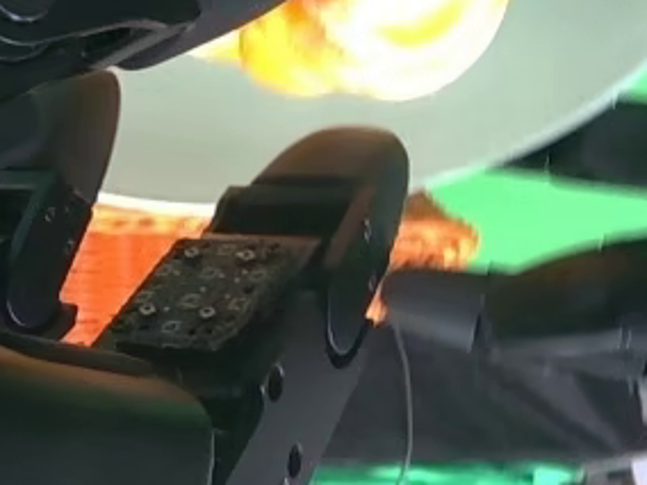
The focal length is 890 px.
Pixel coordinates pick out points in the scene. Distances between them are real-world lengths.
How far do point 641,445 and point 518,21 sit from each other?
1027 millimetres

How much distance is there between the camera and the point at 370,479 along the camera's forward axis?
1.046m

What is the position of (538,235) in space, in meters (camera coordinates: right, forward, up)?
(0.152, 0.656, 0.006)

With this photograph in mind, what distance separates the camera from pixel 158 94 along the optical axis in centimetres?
28.8

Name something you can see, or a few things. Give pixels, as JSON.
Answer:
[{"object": "bread", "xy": [395, 7]}]

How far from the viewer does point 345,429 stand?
3.352 ft

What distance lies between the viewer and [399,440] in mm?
1043

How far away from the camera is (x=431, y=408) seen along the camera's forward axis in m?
1.077

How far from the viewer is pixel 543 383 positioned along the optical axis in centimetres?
115.2

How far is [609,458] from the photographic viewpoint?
1.165 metres

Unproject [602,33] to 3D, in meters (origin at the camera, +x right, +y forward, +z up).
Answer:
(0.075, 0.248, 0.058)

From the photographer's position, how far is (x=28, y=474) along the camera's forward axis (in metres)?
0.065
